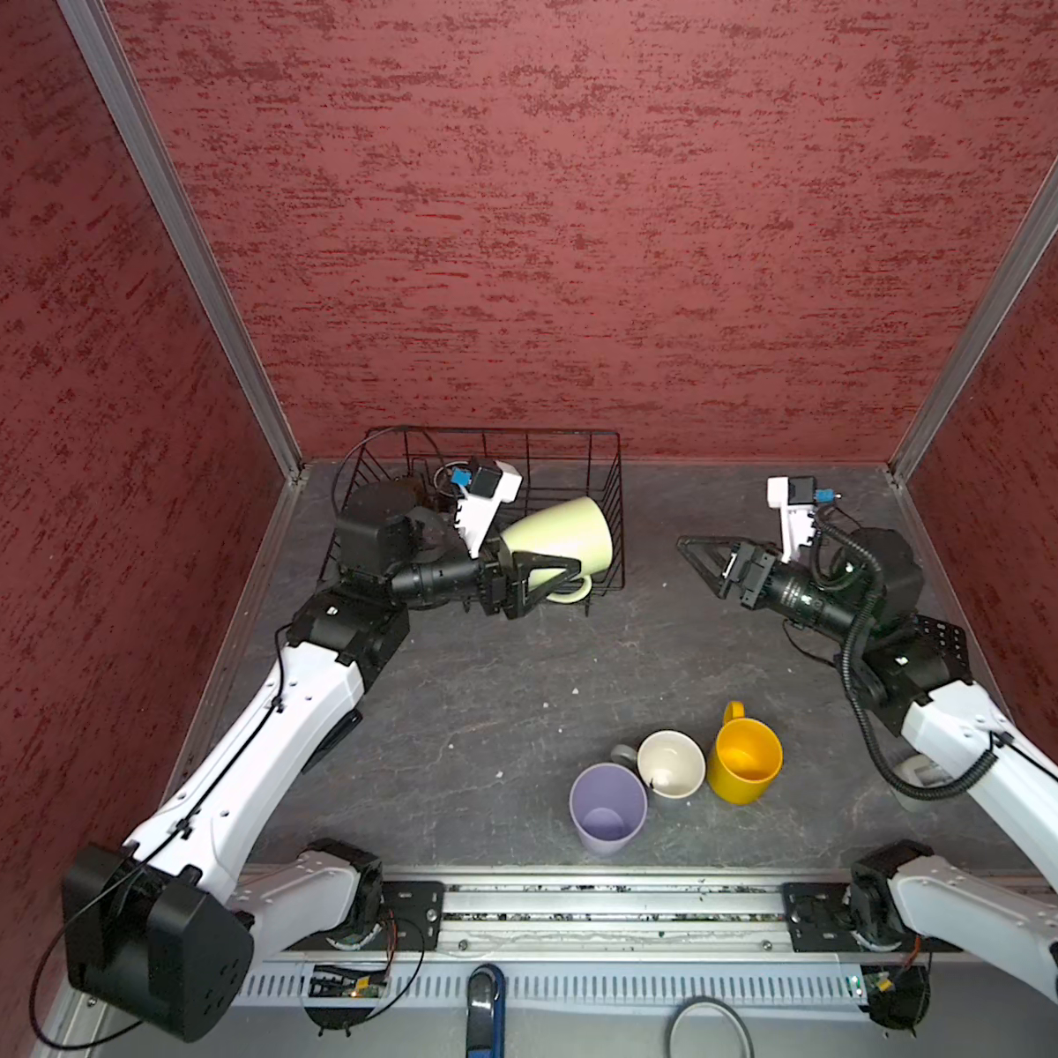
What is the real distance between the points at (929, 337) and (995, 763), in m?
0.82
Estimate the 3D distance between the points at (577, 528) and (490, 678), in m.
0.39
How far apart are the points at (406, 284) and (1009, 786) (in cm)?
95.4
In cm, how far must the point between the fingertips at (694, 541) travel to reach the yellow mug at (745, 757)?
34.1
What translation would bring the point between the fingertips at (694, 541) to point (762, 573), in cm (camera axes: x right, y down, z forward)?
5.1, 3.0, -8.8
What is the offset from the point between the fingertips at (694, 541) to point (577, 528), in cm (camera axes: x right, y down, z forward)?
-13.3, -1.5, -6.2
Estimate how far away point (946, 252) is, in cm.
95.3
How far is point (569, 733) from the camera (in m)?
0.90
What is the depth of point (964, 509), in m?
1.09
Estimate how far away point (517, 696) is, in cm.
93.8
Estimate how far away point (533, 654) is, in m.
0.99
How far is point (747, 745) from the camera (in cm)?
84.6
